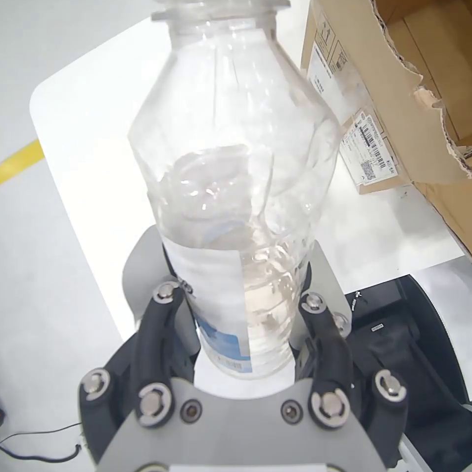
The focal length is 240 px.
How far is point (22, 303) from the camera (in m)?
1.230
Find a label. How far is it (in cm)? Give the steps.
Pixel: (363, 145)
Edges: (351, 125), (379, 181)
Span in the image = sqrt((379 - 351)^2 + (181 - 125)^2) = 63 px
Physical span: about 8.3 cm
Depth = focal length * physical span / span in the image = 240 * 8.3 / 63 = 31.6 cm
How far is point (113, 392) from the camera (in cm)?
6.8
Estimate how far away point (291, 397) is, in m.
0.061
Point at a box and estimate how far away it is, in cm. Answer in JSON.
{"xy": [444, 81], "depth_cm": 35.6}
